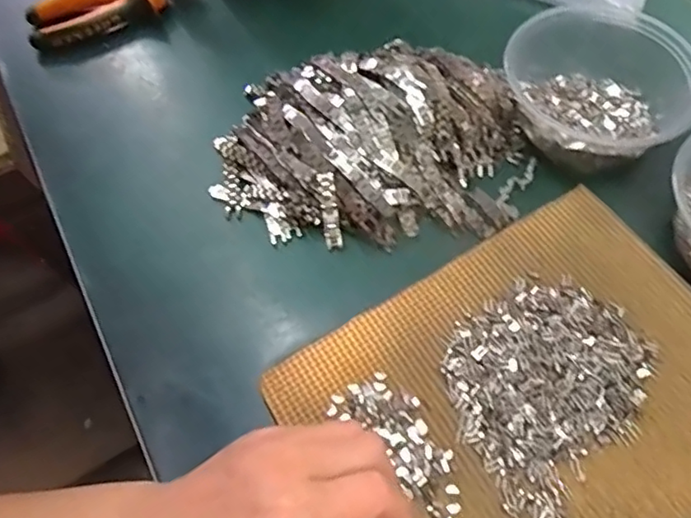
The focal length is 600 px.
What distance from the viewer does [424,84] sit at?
420 millimetres

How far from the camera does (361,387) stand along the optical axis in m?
0.358

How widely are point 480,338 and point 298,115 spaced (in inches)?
7.85

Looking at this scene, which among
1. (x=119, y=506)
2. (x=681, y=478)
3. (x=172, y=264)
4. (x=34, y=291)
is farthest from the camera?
(x=34, y=291)

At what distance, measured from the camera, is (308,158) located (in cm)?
42.1

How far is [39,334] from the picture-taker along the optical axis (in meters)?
1.178

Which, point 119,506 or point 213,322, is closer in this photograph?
point 119,506

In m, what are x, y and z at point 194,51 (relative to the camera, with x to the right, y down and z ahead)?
(-0.135, -0.186, 0.538)

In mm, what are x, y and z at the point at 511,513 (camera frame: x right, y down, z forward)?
(88, 135, 326)

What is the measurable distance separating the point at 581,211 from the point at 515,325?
0.108 metres

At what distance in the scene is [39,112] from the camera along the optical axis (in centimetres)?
52.6

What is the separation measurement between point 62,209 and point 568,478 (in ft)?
1.327

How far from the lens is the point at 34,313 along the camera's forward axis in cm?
114.8

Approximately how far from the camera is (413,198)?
1.378ft

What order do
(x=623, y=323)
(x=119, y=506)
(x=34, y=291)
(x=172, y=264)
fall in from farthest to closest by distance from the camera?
(x=34, y=291), (x=172, y=264), (x=623, y=323), (x=119, y=506)

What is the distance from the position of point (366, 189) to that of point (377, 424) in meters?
0.154

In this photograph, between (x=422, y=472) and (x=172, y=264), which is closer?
(x=422, y=472)

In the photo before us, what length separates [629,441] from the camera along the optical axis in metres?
0.341

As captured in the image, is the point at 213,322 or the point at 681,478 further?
the point at 213,322

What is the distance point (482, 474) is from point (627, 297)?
0.489 feet

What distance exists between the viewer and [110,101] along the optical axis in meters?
0.512

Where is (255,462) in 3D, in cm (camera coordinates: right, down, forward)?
(-4.1, 9.4, 28.6)

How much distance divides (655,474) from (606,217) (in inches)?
6.64
